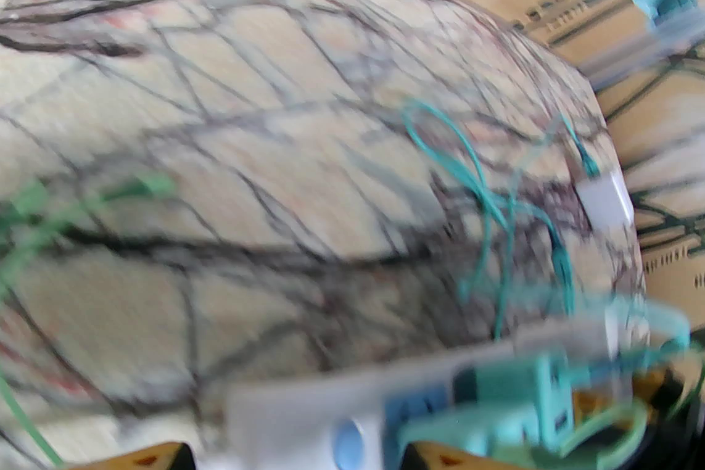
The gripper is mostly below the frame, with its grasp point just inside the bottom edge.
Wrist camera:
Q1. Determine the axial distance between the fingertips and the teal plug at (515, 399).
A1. around 0.026 m

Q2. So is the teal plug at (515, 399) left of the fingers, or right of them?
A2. right

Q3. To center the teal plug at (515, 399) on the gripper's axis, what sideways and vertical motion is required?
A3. 0.085 m right, then 0.022 m down

